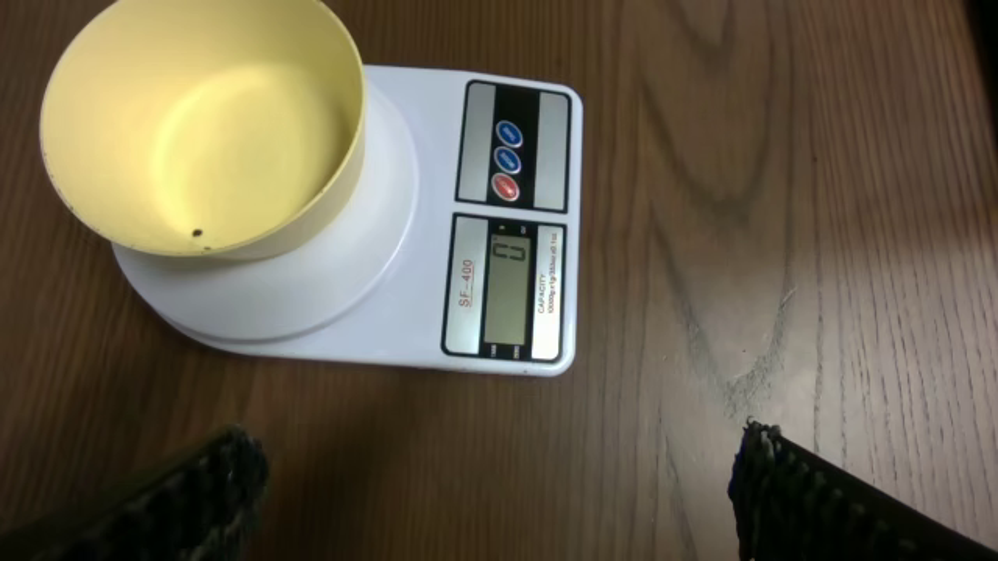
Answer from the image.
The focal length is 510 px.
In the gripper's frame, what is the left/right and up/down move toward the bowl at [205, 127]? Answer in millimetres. 134 left / 35 up
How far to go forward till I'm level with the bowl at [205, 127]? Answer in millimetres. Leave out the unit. 164
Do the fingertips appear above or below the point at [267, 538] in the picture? above
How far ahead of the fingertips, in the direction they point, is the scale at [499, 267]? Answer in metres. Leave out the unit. 0.149
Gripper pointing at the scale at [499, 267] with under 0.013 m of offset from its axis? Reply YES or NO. NO
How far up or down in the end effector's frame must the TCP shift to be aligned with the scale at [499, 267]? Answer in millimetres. 28 down
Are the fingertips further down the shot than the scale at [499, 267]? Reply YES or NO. YES
